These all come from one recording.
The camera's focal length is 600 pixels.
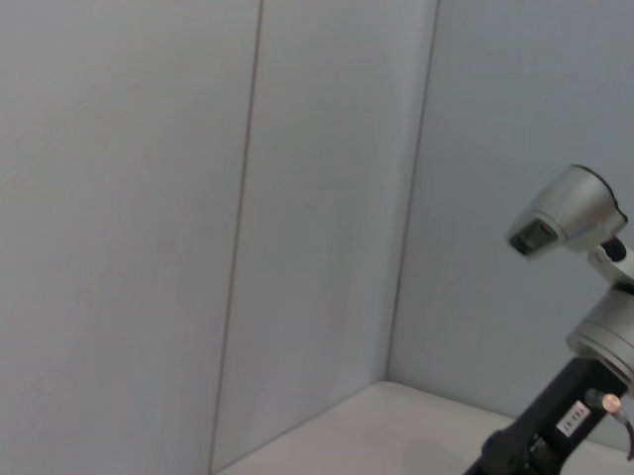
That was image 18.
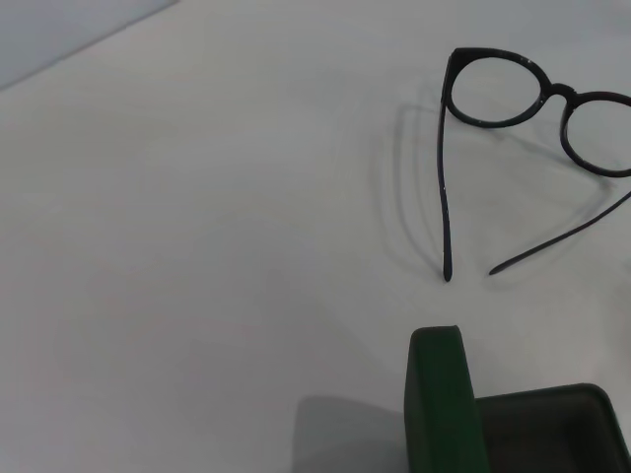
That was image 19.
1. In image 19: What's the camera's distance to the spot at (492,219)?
Around 36.2 cm.
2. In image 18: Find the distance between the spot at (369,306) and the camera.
Around 73.9 cm.
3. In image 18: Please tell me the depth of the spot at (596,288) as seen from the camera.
Around 68.7 cm.
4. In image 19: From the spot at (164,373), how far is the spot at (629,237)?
Around 28.7 cm.
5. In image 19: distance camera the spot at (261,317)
Around 29.4 cm.
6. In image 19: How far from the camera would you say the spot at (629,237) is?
Around 37.2 cm.
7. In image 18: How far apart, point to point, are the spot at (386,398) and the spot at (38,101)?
Around 58.6 cm.
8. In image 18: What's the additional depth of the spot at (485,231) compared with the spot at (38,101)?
Around 43.4 cm.
